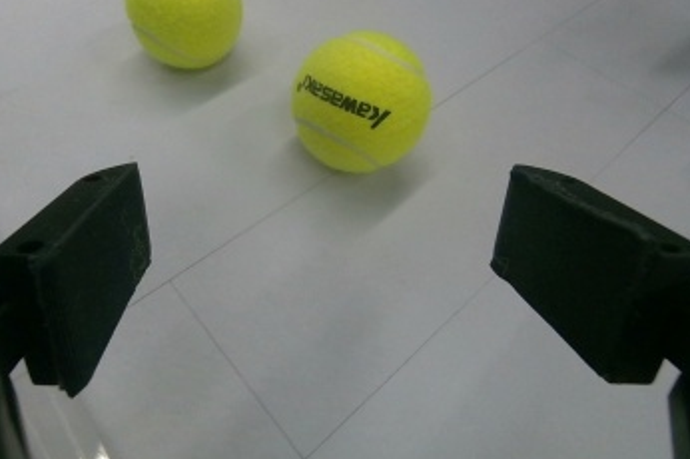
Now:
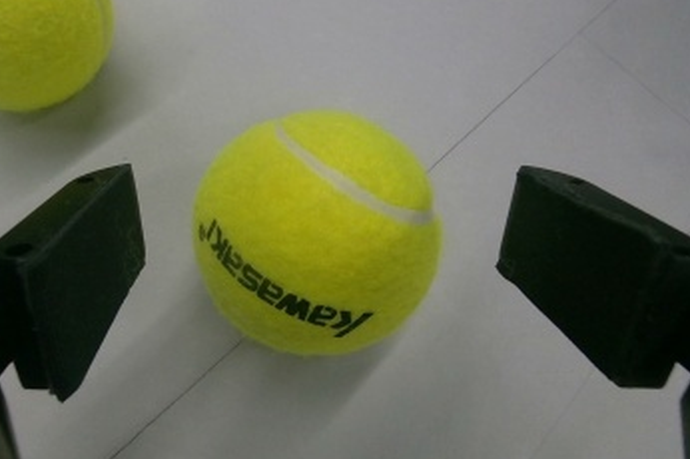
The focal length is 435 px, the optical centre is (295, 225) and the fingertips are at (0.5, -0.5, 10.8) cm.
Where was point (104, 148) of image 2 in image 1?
[228, 93]
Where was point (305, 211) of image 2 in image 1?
[354, 56]
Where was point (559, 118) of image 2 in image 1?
[528, 84]
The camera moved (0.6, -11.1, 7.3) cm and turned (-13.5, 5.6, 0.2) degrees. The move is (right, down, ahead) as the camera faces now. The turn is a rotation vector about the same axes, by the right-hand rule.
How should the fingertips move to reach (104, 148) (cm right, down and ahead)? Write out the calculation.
In image 1: (228, 93)
Lens distortion: small
With the camera's turn undone = (228, 93) rotated by (13.5, -5.6, -0.2) degrees = (173, -34)
Shift in y = -34 - 148 = -182 px
Pixels from centre = -34 - 225 = -259 px
Depth = (focal length · move down - pixels from centre · move ahead) / shift = (435 · (-11.1) - (-259) · 7.3) / (-182) = (-4828.5 - (-1890.7)) / (-182) = -2937.8 / (-182) = 16.1 cm
Right of the camera = (x - centre x) · depth / focal length = (104 - 295) · 16.1 / 435 = -7.1 cm
Down from the camera = (y - centre y) · depth / focal length = (148 - 225) · 16.1 / 435 = -2.8 cm
From the fingertips = (right, down, depth) - fingertips = (-7.1, -2.8, 16.1) - (0.5, -0.5, 10.8) = (-7.6, -2.3, 5.3) cm
Between the fingers? no
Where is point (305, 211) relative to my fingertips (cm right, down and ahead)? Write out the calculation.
In image 1: (354, 56)
Lens distortion: small
With the camera's turn undone = (354, 56) rotated by (13.5, -5.6, -0.2) degrees = (315, -74)
Shift in y = -74 - 211 = -285 px
Pixels from centre = -74 - 225 = -299 px
Depth = (focal length · move down - pixels from centre · move ahead) / shift = (435 · (-11.1) - (-299) · 7.3) / (-285) = (-4828.5 - (-2182.7)) / (-285) = -2645.8 / (-285) = 9.3 cm
Right of the camera = (x - centre x) · depth / focal length = (305 - 295) · 9.3 / 435 = 0.2 cm
Down from the camera = (y - centre y) · depth / focal length = (211 - 225) · 9.3 / 435 = -0.3 cm
From the fingertips = (right, down, depth) - fingertips = (0.2, -0.3, 9.3) - (0.5, -0.5, 10.8) = (-0.3, 0.2, -1.5) cm
Between the fingers? yes
